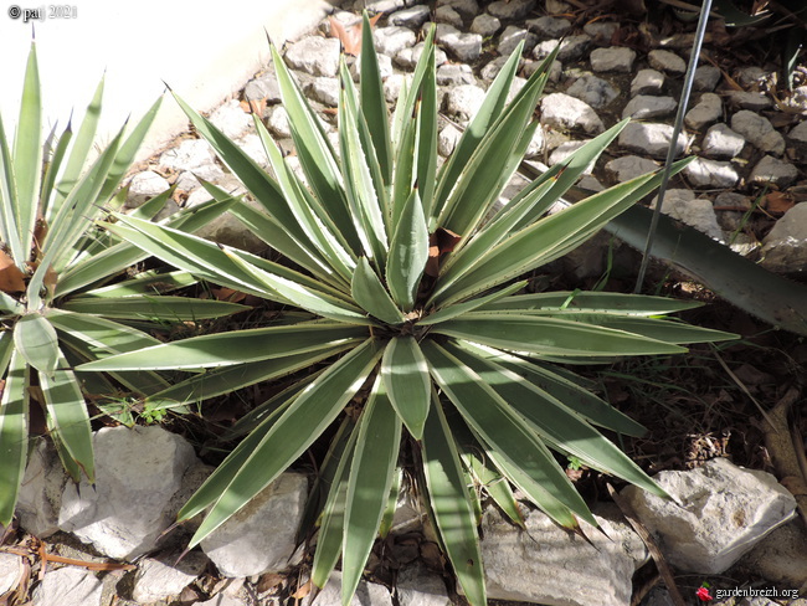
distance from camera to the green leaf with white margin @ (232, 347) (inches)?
33.2 in.
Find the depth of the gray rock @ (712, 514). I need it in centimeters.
About 90.2 cm.
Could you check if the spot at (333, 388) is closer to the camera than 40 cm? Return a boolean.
False
